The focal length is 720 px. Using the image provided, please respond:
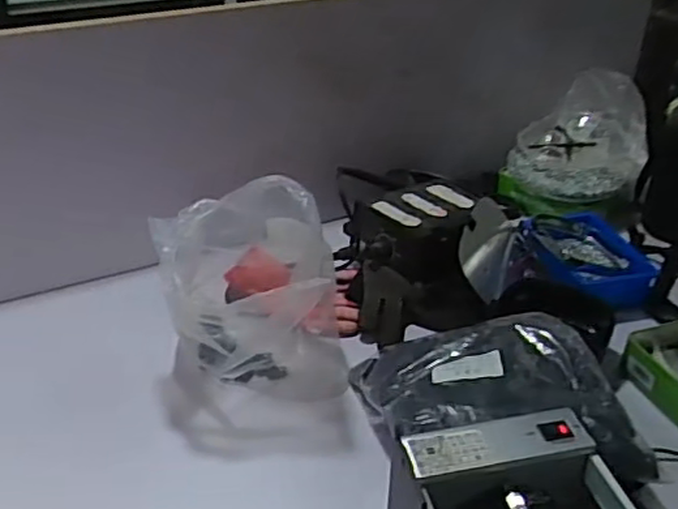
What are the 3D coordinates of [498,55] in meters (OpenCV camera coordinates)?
(0.199, -0.248, 0.905)

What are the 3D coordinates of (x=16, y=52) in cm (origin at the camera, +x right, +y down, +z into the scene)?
(-31.3, -19.5, 70.3)

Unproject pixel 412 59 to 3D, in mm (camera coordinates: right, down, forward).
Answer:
(90, -239, 888)

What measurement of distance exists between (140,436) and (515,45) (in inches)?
24.97

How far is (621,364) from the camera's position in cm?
69.8

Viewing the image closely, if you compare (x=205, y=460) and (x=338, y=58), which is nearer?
(x=205, y=460)

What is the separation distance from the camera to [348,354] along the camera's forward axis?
0.74m

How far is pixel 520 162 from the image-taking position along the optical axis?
93.2cm

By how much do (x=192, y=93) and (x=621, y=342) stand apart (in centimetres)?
50.8

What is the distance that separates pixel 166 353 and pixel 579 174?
1.785 feet

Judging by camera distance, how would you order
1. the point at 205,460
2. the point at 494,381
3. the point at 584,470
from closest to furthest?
the point at 584,470 → the point at 494,381 → the point at 205,460

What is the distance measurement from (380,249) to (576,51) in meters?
0.40

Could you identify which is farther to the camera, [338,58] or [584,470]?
[338,58]

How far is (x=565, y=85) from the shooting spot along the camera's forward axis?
3.195 feet

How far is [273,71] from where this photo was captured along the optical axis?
0.82 metres

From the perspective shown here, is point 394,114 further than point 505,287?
Yes

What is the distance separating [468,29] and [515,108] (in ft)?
0.41

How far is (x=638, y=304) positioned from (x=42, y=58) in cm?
66.5

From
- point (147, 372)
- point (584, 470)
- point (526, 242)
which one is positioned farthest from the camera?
point (526, 242)

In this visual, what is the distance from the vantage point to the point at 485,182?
972 mm

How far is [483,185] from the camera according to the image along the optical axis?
0.97 meters

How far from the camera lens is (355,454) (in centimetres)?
61.4

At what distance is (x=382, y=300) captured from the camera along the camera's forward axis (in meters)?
0.77
